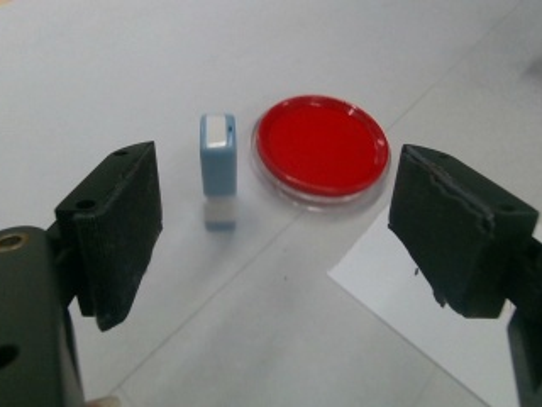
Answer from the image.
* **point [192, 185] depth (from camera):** 0.202 metres
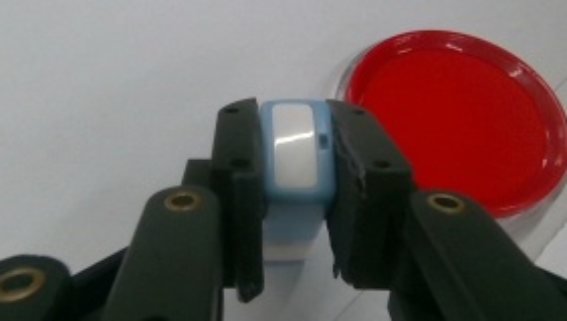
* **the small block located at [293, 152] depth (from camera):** 0.100 metres
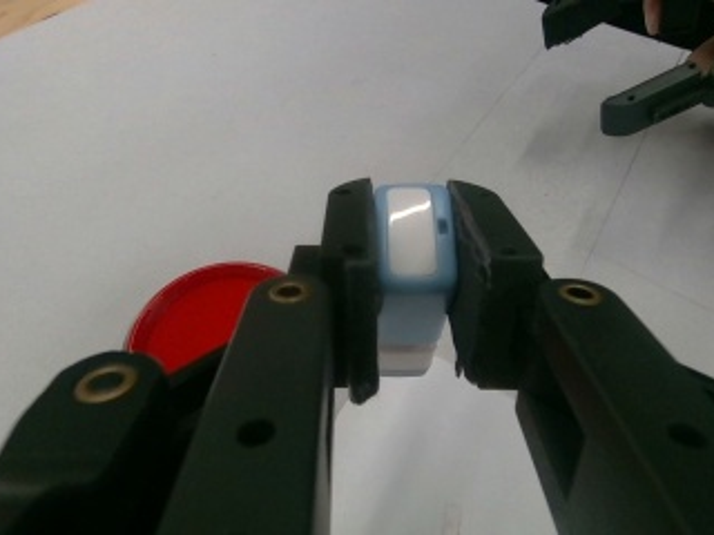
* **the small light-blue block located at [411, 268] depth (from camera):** 0.098 metres
